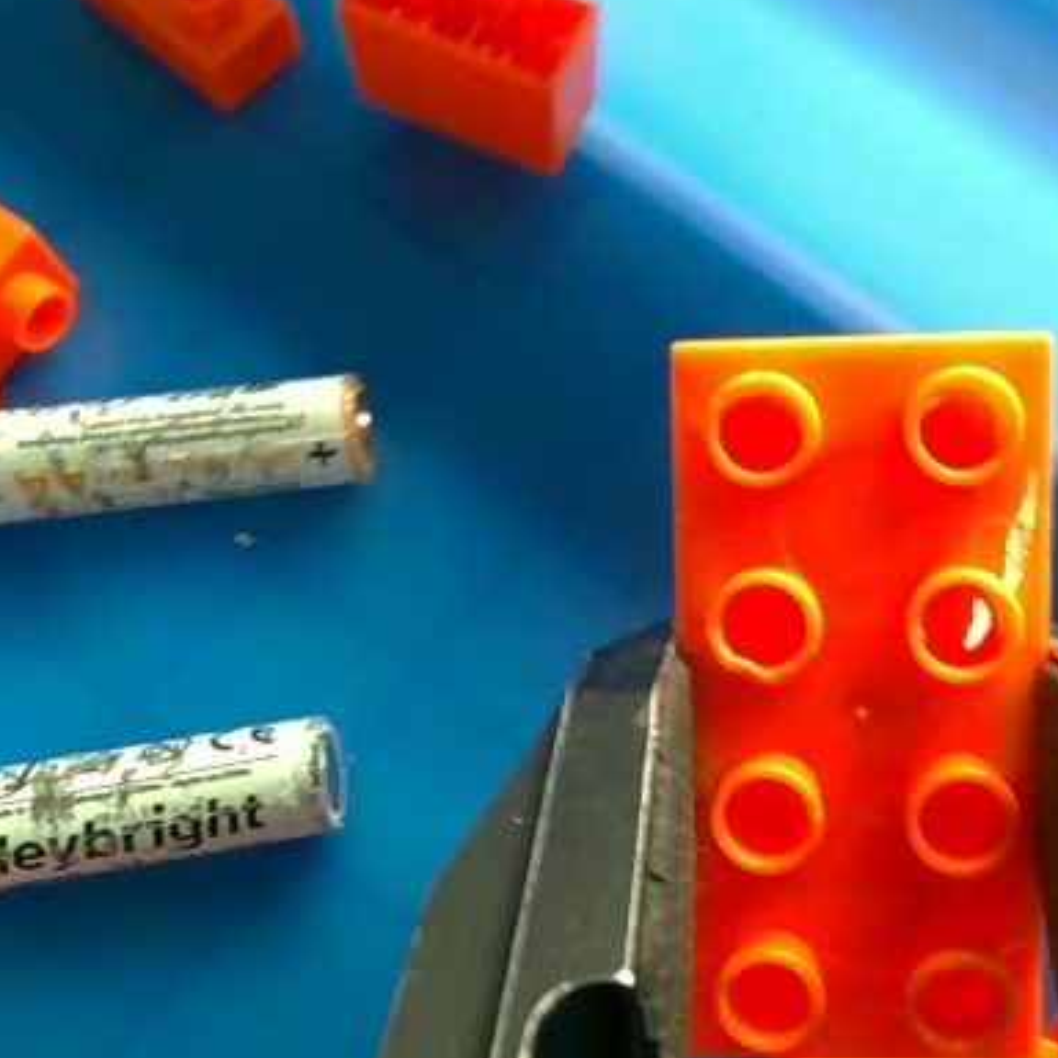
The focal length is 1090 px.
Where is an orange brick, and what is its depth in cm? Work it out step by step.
Location: (858, 478)
Endpoints: (862, 340), (862, 1056)
Span in pixels = 1056 - 340 = 716 px
Actual span ≈ 5.9 cm
Depth = focal length · actual span / span in pixels = 1090 · 5.9 / 716 = 9.0 cm
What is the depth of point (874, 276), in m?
0.15
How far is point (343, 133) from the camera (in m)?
0.15
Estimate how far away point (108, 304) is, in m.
0.15
